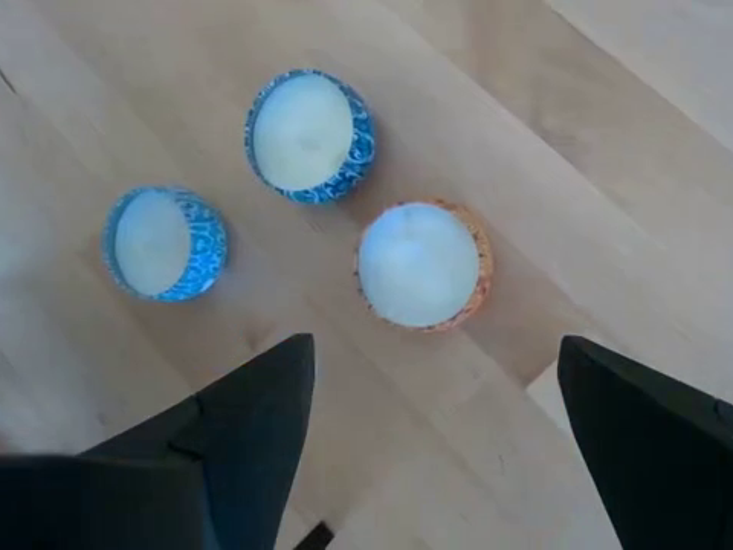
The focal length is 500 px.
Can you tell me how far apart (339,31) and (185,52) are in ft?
0.32

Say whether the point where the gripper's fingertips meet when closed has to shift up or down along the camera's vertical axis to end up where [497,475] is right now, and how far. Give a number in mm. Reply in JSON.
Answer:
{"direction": "down", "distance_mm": 82}

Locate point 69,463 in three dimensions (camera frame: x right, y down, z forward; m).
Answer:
(-0.022, 0.014, 0.038)

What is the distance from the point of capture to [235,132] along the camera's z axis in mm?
286

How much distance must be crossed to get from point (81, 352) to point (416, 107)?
259mm

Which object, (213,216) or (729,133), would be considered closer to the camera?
(729,133)

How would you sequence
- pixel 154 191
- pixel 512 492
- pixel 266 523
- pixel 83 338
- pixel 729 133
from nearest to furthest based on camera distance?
pixel 266 523, pixel 729 133, pixel 512 492, pixel 154 191, pixel 83 338

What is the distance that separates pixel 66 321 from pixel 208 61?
0.619 feet

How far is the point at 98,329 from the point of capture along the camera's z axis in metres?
0.32

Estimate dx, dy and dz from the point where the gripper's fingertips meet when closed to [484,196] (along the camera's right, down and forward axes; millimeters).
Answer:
(41, -57, 133)

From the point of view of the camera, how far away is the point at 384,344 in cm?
26.1

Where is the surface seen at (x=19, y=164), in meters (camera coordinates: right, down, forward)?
(-0.230, -0.074, 0.342)

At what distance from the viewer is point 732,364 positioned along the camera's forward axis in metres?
0.21

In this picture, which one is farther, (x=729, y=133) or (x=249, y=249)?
(x=249, y=249)

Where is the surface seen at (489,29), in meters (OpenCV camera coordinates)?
(0.061, -0.120, 0.239)

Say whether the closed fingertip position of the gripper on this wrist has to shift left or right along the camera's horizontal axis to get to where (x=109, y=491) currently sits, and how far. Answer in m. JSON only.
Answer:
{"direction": "left", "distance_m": 0.039}

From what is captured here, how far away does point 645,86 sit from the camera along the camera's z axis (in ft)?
0.71

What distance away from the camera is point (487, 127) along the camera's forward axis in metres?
0.24

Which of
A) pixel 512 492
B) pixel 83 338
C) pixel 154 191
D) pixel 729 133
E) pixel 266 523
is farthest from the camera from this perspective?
pixel 83 338

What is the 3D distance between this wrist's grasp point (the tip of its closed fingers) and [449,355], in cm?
14.5

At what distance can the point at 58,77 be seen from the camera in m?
0.33

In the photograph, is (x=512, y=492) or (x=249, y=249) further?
(x=249, y=249)

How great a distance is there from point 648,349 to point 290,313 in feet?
0.59

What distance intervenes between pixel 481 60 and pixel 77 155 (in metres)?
0.26

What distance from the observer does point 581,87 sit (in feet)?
0.74

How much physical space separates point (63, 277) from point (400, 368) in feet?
0.76

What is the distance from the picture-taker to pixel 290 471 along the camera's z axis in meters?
0.09
